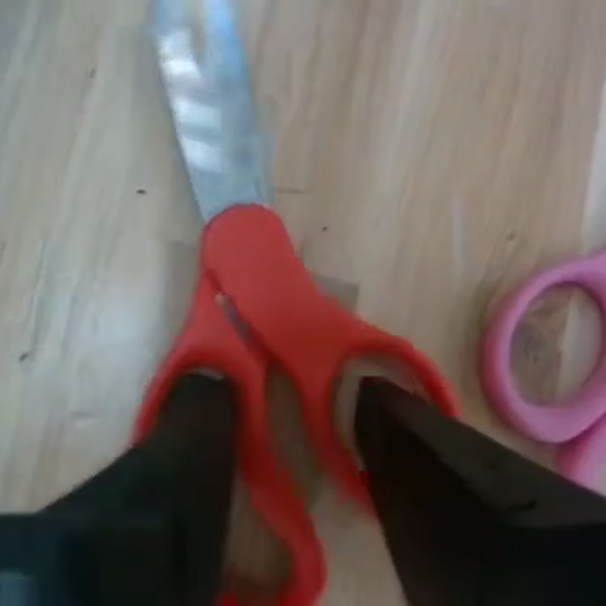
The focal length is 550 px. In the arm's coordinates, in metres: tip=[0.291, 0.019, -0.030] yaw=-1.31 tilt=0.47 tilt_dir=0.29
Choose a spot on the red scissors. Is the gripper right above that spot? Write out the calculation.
Red scissors: at (263, 320)
Spot straight below the gripper: (305, 402)
Error right in the image ≈ -0.009 m
Error up in the image ≈ 0.015 m
Image right, in the arm's axes = (cos(yaw), sin(yaw)) = (cos(-1.31), sin(-1.31)) = (0.258, -0.966)
Image up, in the arm's axes = (-sin(yaw), cos(yaw)) = (0.966, 0.258)
Move = error right × image right + error up × image up = -0.009 × (0.258, -0.966) + 0.015 × (0.966, 0.258) = (0.012, 0.013) m
Goal = tip + move = (0.291, 0.019) + (0.012, 0.013) = (0.303, 0.032) m
Distance to move = √(0.012² + 0.013²) = 0.018 m
Lined up (within 0.02 m)? 0.018 < 0.02, so yes
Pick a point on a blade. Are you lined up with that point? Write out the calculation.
Blade: at (200, 48)
Spot straight below the gripper: (305, 402)
Error right in the image ≈ -0.019 m
Error up in the image ≈ 0.061 m
Image right, in the arm's axes = (cos(yaw), sin(yaw)) = (cos(-1.31), sin(-1.31)) = (0.258, -0.966)
Image up, in the arm's axes = (-sin(yaw), cos(yaw)) = (0.966, 0.258)
Move = error right × image right + error up × image up = -0.019 × (0.258, -0.966) + 0.061 × (0.966, 0.258) = (0.054, 0.034) m
Goal = tip + move = (0.291, 0.019) + (0.054, 0.034) = (0.345, 0.053) m
Distance to move = √(0.054² + 0.034²) = 0.064 m
Lined up (within 0.02 m)? 0.064 ≥ 0.02, so no
